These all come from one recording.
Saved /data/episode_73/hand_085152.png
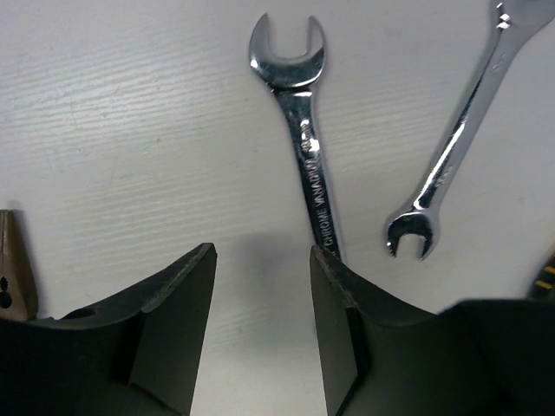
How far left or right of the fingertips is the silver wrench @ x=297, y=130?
16 mm right
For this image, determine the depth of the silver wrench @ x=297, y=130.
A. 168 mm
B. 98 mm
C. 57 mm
A.
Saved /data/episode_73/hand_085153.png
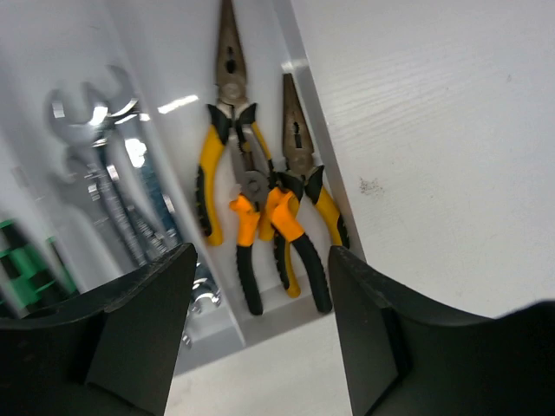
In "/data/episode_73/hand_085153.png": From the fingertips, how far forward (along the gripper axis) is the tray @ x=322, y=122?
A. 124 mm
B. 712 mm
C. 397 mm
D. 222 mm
A.
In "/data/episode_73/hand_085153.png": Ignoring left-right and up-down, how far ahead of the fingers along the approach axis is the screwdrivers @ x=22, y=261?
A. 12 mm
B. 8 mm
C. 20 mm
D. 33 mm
D.
